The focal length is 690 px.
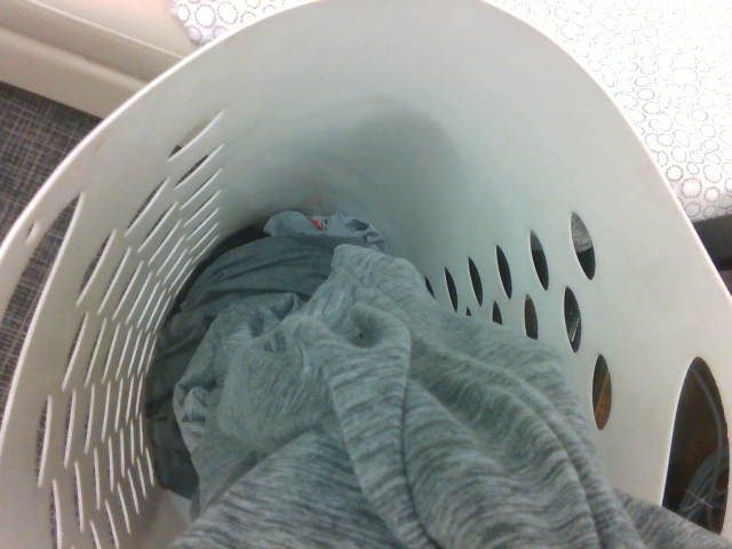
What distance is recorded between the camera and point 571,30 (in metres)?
0.56

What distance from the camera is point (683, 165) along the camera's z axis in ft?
1.88

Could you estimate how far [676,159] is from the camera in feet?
1.88
